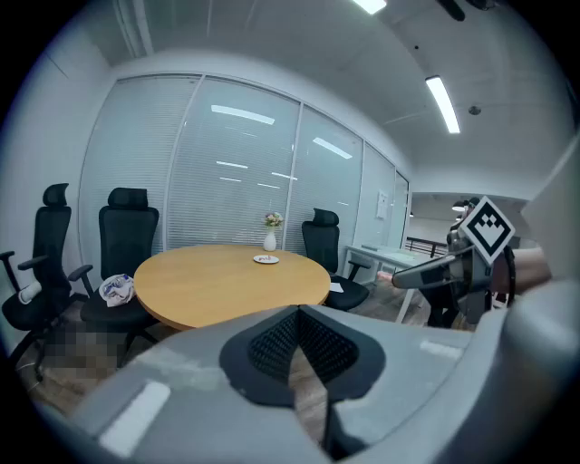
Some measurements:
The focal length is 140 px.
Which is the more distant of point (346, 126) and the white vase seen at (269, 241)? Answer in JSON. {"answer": "point (346, 126)"}
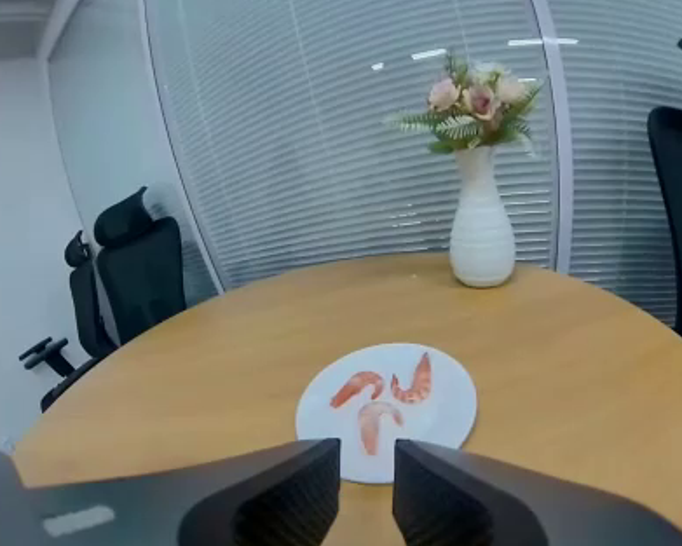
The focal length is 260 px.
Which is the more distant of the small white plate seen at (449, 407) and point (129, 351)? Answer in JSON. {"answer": "point (129, 351)"}
